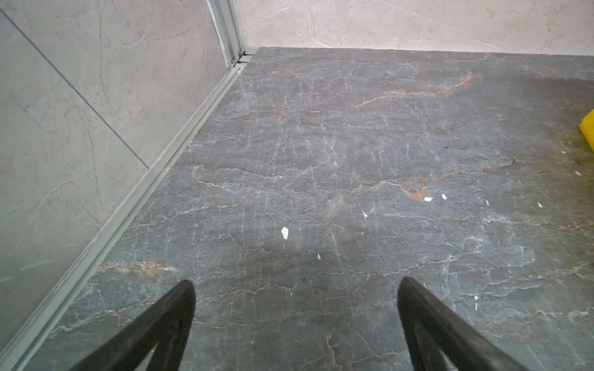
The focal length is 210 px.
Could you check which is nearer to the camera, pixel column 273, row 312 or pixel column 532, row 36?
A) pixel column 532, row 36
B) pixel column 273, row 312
B)
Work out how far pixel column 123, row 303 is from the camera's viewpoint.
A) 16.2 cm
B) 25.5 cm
A)
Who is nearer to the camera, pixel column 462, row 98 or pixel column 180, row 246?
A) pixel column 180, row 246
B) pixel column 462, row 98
A)
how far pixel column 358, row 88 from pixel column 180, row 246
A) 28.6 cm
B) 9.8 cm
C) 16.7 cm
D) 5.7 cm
A)
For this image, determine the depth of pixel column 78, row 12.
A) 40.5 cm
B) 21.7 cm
B)
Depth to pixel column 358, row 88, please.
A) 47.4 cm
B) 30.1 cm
B)
